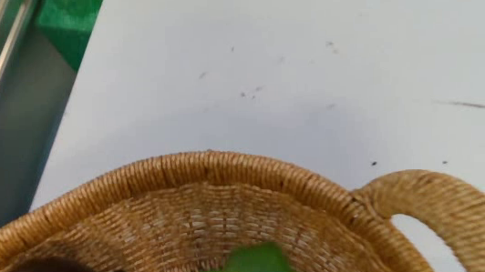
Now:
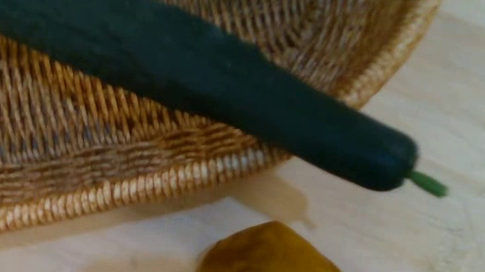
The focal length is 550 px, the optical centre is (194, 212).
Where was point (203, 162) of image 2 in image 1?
out of view
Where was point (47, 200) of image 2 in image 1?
out of view
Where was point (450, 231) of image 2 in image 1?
out of view
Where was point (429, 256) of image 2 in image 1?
out of view
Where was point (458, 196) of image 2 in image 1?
out of view
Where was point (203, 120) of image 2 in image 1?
out of view
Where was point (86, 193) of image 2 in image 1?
out of view
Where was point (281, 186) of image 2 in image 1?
out of view
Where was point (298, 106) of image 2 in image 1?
out of view
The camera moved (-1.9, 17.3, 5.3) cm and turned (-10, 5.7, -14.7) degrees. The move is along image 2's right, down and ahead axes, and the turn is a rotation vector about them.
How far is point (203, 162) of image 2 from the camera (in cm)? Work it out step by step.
Same point in image 1: out of view, so can't triangulate
Depth by eye ≈ 19.0 cm
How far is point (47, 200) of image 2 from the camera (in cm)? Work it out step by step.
Same point in image 1: out of view, so can't triangulate
Depth by eye ≈ 19.3 cm
